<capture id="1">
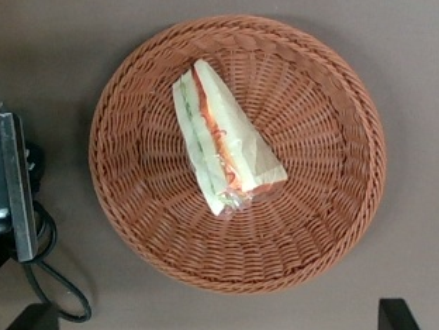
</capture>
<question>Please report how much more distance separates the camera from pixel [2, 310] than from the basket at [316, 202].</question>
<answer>~127 millimetres</answer>
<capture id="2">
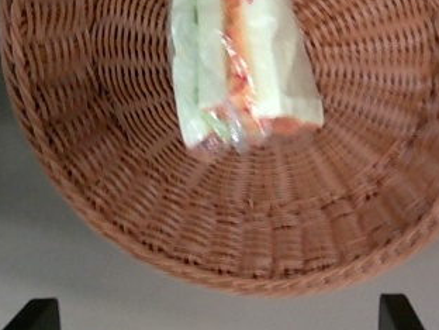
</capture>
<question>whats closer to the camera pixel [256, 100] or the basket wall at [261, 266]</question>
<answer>pixel [256, 100]</answer>
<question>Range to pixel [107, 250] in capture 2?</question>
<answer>~445 millimetres</answer>
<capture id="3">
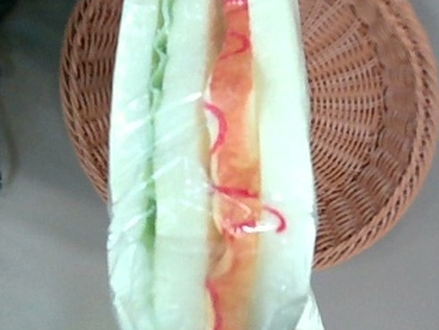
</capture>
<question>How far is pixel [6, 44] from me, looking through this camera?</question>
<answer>~507 millimetres</answer>
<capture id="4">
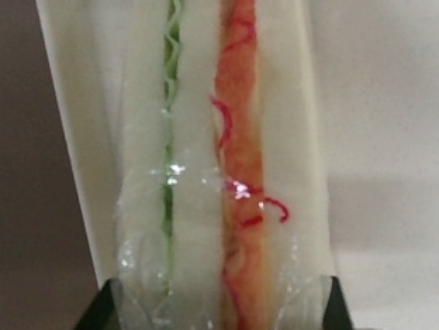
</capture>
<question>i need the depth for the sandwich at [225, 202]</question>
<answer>~134 millimetres</answer>
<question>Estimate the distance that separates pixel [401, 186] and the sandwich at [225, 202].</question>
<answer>~84 millimetres</answer>
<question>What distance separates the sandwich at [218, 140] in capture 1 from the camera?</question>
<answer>~492 millimetres</answer>
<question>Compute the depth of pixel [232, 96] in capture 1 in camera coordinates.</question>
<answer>~534 millimetres</answer>
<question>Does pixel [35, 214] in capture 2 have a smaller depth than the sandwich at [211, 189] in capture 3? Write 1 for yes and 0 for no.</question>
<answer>0</answer>
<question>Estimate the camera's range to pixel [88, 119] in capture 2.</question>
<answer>~372 millimetres</answer>
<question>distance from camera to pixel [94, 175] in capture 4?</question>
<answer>~221 millimetres</answer>
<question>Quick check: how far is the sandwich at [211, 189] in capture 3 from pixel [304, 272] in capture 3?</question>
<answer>~29 millimetres</answer>
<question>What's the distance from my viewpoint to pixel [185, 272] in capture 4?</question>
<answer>~132 millimetres</answer>
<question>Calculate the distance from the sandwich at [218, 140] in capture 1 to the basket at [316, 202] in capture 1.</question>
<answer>~158 millimetres</answer>
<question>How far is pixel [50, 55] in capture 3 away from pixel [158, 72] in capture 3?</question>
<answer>~385 millimetres</answer>
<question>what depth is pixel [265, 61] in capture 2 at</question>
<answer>~238 millimetres</answer>
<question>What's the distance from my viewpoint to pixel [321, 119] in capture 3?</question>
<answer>~440 millimetres</answer>
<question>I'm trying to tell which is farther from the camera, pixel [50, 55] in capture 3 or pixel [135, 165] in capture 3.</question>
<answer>pixel [50, 55] in capture 3</answer>
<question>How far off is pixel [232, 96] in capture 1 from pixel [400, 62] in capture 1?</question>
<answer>~175 millimetres</answer>
